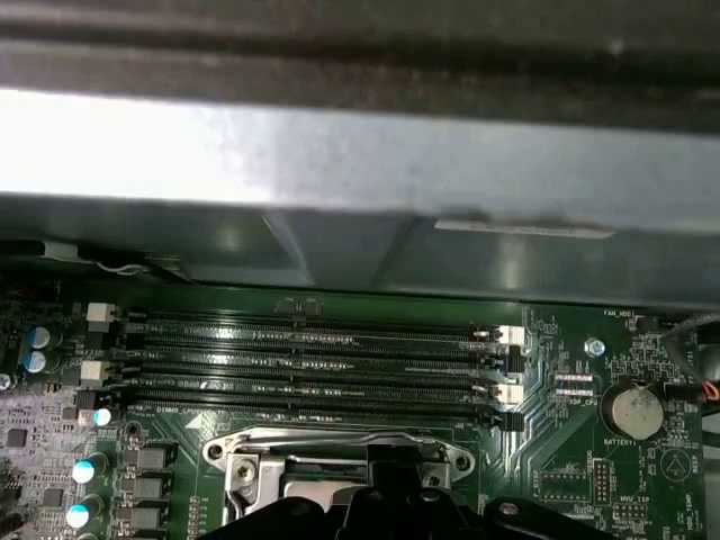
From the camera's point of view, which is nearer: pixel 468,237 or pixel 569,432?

pixel 468,237

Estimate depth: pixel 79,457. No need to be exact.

around 166 mm

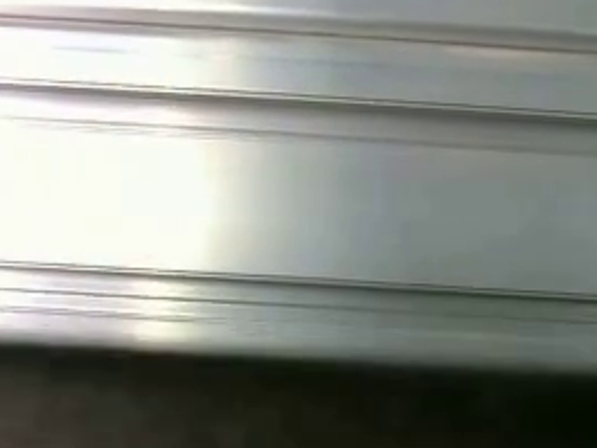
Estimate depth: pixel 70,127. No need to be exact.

around 211 mm

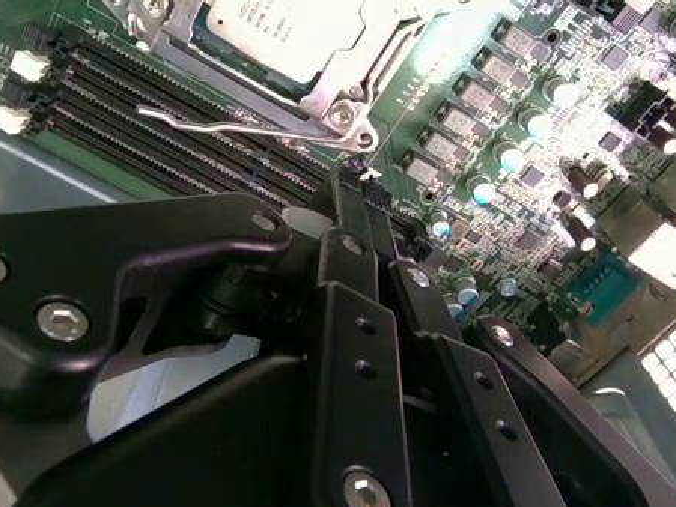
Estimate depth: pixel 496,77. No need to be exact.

around 191 mm

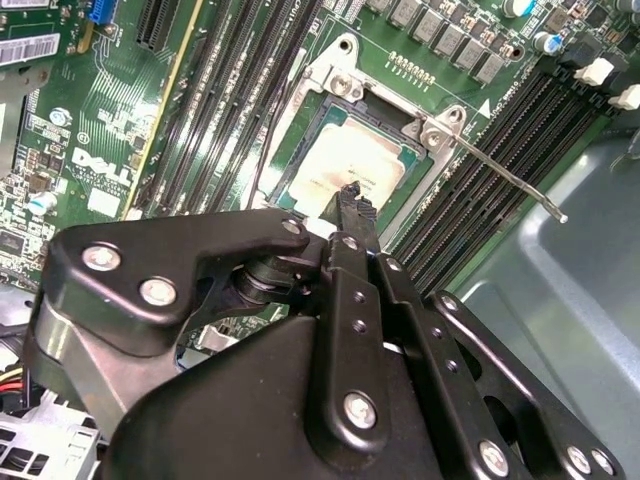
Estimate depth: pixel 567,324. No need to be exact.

around 156 mm

